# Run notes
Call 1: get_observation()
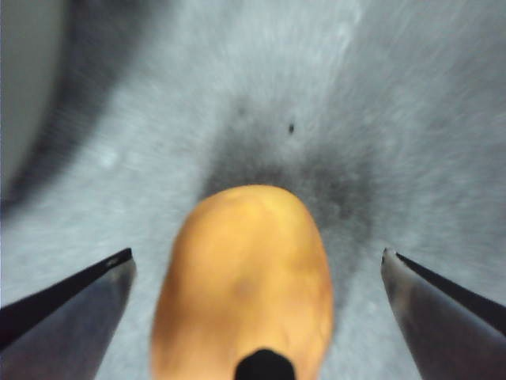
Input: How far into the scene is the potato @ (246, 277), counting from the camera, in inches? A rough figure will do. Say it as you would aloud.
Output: four inches
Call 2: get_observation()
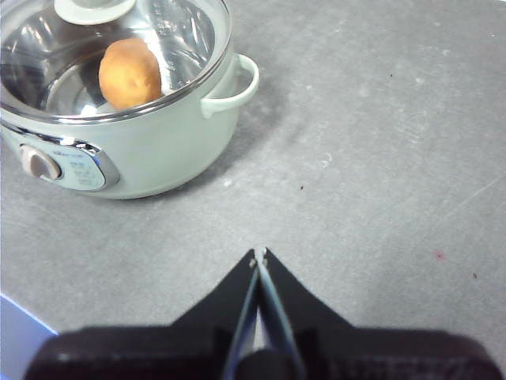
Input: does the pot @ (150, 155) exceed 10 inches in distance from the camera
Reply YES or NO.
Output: YES
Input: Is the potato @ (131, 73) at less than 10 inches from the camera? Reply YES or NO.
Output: NO
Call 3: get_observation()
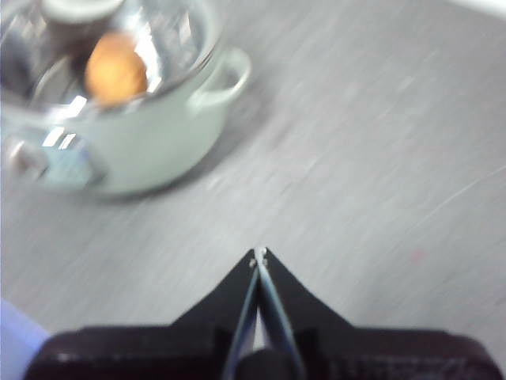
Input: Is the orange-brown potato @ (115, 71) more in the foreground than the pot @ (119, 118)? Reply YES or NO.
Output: NO
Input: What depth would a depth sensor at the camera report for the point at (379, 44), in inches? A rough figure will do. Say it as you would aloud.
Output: twenty-three inches
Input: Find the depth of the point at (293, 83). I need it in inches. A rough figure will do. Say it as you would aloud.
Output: twenty inches
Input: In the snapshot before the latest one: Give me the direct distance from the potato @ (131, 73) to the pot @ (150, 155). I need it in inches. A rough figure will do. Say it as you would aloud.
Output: four inches
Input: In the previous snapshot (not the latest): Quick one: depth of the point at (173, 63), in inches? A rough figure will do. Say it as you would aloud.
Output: seventeen inches
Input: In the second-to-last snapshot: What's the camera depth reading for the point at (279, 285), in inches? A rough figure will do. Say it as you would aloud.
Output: four inches
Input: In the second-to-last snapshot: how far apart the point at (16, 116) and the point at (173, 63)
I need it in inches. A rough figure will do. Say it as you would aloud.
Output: eight inches
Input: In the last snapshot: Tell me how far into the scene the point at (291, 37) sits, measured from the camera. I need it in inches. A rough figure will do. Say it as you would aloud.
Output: twenty-three inches
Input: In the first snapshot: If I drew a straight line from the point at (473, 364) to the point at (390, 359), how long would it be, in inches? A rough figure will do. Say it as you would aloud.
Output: three inches
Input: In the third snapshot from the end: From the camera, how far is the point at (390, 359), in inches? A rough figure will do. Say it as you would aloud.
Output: six inches
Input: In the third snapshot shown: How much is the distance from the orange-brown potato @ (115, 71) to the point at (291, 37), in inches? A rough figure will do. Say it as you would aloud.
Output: twelve inches
